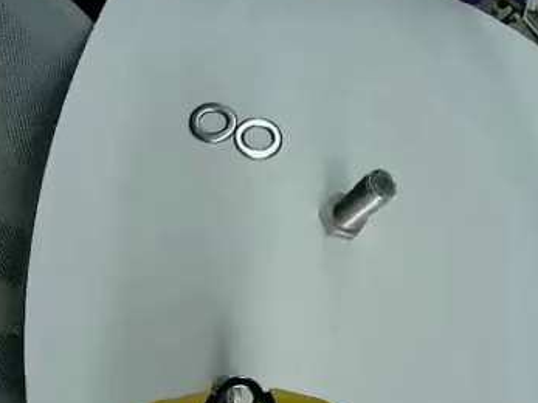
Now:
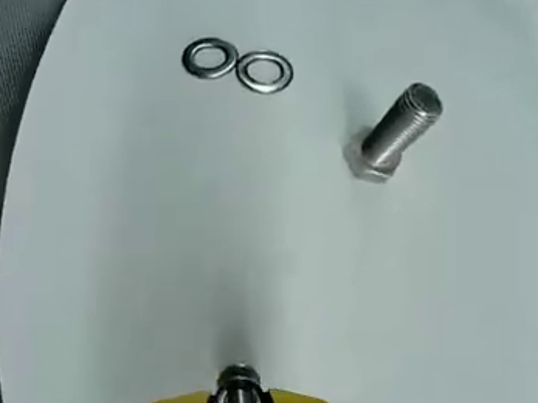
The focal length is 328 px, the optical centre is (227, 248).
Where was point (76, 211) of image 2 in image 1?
[97, 250]
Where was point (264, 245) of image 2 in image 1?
[248, 288]
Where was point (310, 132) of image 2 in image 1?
[292, 195]
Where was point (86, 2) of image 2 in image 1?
[103, 51]
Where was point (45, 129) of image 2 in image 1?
[69, 173]
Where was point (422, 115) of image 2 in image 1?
[378, 198]
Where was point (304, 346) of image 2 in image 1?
[275, 368]
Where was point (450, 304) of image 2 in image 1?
[401, 340]
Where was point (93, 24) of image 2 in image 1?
[111, 73]
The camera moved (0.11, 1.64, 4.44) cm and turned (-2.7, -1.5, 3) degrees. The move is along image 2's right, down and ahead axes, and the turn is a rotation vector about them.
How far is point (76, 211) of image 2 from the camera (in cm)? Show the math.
Match in image 1: (97, 250)
Lens distortion: too large to triangulate
Depth ≈ 16.9 cm
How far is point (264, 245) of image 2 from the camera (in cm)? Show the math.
Match in image 1: (248, 288)
Lens distortion: small
Corrected for the turn = (248, 288) rotated by (2.7, 1.5, -3) degrees = (258, 271)
Parallax in y = 271 - 245 = 26 px
Pixels from centre = 271 - 248 = 23 px
Depth = (focal length * move down - pixels from centre * move ahead) / parallax = (328 * 1.64 - 23 * 4.44) / 26 = (537.92 - 102.12) / 26 = 435.8 / 26 = 16.8 cm
